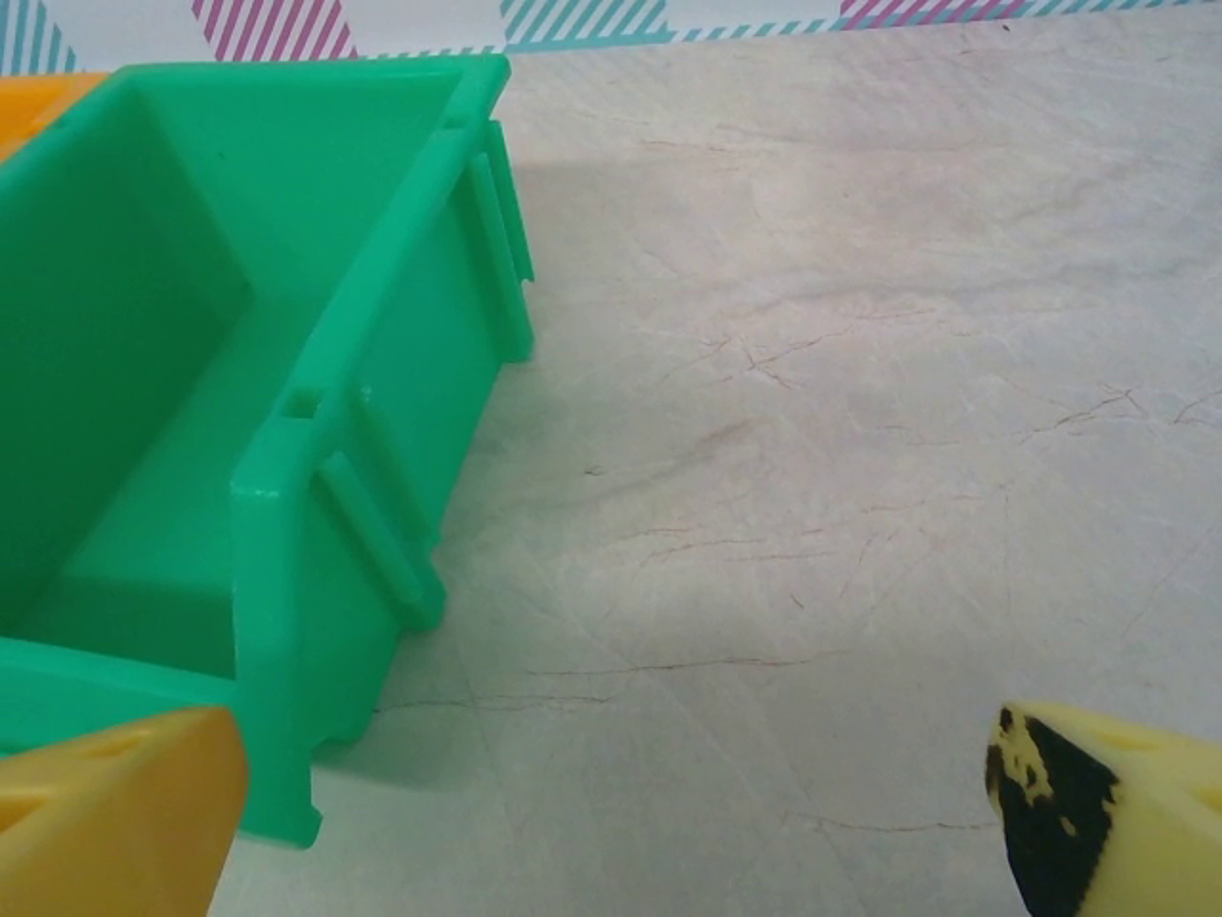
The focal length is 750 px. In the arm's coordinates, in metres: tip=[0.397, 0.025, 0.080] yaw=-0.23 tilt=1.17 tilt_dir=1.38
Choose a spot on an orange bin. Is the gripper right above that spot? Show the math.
Orange bin: at (39, 106)
Where the gripper would land: (647, 868)
Offset right in the image ≈ -0.170 m
Offset up in the image ≈ 0.194 m
Image right, in the arm's axes = (cos(yaw), sin(yaw)) = (cos(-0.23), sin(-0.23)) = (0.974, -0.228)
Image up, in the arm's axes = (-sin(yaw), cos(yaw)) = (0.228, 0.974)
Move = offset right × image right + offset up × image up = -0.170 × (0.974, -0.228) + 0.194 × (0.228, 0.974) = (-0.121, 0.228) m
Goal = tip + move = (0.397, 0.025) + (-0.121, 0.228) = (0.276, 0.253) m
Distance to move = √((-0.121)² + 0.228²) = 0.258 m
Lined up (within 0.02 m)? 0.258 ≥ 0.02, so no
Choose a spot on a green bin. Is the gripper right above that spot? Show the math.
Green bin: at (384, 440)
Where the gripper would land: (647, 868)
Offset right in the image ≈ -0.043 m
Offset up in the image ≈ 0.062 m
Image right, in the arm's axes = (cos(yaw), sin(yaw)) = (cos(-0.23), sin(-0.23)) = (0.974, -0.228)
Image up, in the arm's axes = (-sin(yaw), cos(yaw)) = (0.228, 0.974)
Move = offset right × image right + offset up × image up = -0.043 × (0.974, -0.228) + 0.062 × (0.228, 0.974) = (-0.028, 0.070) m
Goal = tip + move = (0.397, 0.025) + (-0.028, 0.070) = (0.369, 0.095) m
Distance to move = √((-0.028)² + 0.070²) = 0.075 m
Lined up (within 0.02 m)? 0.075 ≥ 0.02, so no
